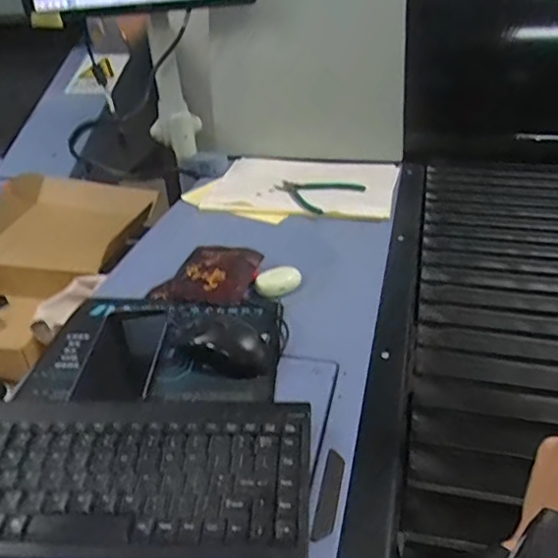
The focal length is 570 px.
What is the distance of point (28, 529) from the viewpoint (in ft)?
1.348

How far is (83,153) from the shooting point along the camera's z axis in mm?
1390

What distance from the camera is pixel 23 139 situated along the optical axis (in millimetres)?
1493

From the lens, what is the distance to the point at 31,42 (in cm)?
172.5

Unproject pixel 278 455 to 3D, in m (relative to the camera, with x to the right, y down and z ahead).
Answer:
(0.000, 0.140, 0.449)

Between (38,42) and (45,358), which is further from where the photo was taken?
(38,42)

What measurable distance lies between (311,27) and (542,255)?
621 mm

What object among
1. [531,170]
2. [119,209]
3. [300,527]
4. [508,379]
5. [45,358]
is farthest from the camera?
[119,209]

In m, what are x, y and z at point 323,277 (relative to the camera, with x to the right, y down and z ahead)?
(0.060, -0.002, 0.753)

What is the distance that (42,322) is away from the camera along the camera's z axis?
97.2 cm

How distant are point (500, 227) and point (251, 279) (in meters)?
0.386

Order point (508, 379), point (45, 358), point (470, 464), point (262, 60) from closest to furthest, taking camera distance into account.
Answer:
point (470, 464) → point (508, 379) → point (45, 358) → point (262, 60)

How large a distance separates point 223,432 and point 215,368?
109 mm

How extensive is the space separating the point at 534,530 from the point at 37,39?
187.5cm

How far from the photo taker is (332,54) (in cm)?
113.0

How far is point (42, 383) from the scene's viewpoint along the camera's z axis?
0.569 meters

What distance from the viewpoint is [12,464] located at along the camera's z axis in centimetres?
45.6

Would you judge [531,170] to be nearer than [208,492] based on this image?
No

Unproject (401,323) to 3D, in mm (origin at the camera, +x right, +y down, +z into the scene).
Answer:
(139, 51, 644)

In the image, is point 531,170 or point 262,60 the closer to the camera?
point 531,170

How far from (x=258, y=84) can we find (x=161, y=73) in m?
0.343

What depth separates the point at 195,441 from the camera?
0.464m

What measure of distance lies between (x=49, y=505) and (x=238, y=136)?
1.124 metres
